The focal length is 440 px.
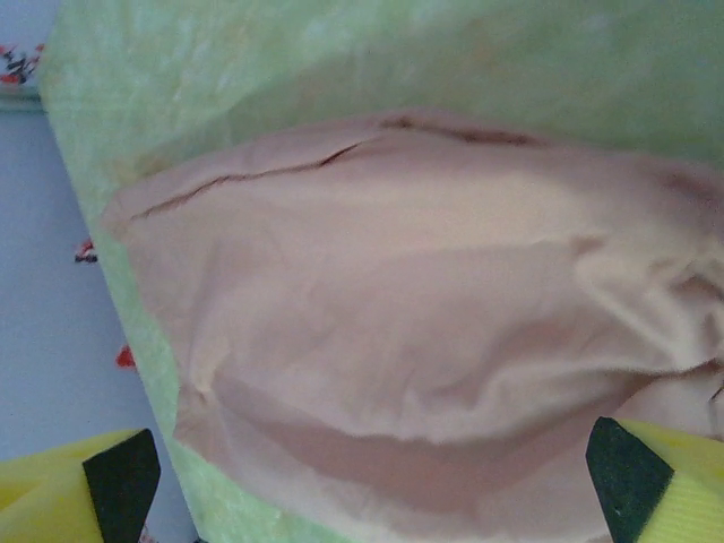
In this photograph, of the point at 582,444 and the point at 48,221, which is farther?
the point at 48,221

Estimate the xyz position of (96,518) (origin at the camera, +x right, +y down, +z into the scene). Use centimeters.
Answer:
(-4.6, 4.2, 7.5)

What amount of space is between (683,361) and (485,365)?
0.272ft

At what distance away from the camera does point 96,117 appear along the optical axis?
19.54 inches

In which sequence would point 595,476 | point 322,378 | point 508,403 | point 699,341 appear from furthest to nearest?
point 322,378, point 508,403, point 699,341, point 595,476

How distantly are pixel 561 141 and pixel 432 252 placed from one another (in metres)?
0.073

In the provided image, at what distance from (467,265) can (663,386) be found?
0.088 metres

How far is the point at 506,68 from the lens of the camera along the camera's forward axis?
19.4 cm

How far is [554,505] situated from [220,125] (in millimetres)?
329

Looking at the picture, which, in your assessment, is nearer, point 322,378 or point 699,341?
point 699,341

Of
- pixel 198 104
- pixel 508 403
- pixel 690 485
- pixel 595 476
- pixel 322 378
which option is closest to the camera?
pixel 690 485

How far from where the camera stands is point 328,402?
305mm

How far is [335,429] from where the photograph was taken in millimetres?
299

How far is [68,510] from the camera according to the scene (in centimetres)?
6.8

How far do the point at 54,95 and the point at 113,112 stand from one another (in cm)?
18.1

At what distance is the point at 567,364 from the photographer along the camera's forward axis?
0.568 feet

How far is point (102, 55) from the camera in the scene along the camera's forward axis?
44.8cm

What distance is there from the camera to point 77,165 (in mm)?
578

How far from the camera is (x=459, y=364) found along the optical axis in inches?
8.77

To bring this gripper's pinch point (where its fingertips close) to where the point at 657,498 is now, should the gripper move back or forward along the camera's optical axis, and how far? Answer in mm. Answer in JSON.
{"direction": "back", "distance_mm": 20}

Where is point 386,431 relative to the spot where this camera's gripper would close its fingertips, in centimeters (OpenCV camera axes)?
(1.1, 5.8, 16.9)

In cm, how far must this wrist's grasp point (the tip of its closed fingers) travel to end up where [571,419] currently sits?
12.2

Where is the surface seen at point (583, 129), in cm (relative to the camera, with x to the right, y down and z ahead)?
(9.0, -5.9, 18.0)

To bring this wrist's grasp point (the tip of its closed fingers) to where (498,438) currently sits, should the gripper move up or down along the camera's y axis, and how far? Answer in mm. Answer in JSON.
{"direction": "down", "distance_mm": 42}

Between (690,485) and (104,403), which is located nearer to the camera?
(690,485)

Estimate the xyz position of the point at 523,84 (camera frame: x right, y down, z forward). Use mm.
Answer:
(69, -82, 191)

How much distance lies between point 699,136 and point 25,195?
77.0 centimetres
